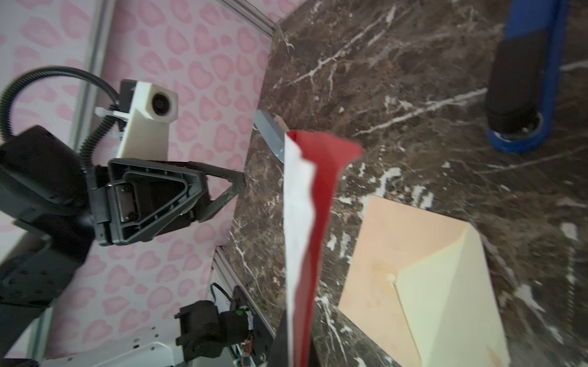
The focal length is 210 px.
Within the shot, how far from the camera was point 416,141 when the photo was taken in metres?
0.25

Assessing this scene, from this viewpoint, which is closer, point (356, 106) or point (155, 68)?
point (356, 106)

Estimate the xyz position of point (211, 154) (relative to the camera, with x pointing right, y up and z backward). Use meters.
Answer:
(-0.266, 0.090, -0.679)

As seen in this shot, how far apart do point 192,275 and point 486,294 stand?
758mm

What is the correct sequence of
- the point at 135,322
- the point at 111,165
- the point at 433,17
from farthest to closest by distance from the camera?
the point at 135,322, the point at 433,17, the point at 111,165

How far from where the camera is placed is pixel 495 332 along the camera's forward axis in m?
0.17

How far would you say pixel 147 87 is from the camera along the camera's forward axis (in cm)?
19.2

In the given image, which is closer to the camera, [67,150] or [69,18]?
[67,150]

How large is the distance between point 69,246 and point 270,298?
0.33 metres

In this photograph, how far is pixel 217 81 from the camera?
0.65 meters

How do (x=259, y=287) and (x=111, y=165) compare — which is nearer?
(x=111, y=165)

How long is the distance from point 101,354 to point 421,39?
64.3 cm

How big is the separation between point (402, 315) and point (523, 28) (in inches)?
10.51

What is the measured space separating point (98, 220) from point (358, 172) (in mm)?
299

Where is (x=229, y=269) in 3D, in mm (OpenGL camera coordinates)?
(-189, -240, -618)

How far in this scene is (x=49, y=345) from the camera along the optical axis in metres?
0.53

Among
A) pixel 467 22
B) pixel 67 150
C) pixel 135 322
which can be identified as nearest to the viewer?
pixel 67 150

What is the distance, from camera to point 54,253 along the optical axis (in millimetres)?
203

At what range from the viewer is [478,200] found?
19.8 cm

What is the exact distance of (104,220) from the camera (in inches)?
6.58

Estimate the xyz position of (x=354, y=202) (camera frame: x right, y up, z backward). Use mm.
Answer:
(92, -26, -309)

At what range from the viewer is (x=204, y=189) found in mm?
159

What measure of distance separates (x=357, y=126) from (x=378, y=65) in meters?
0.09
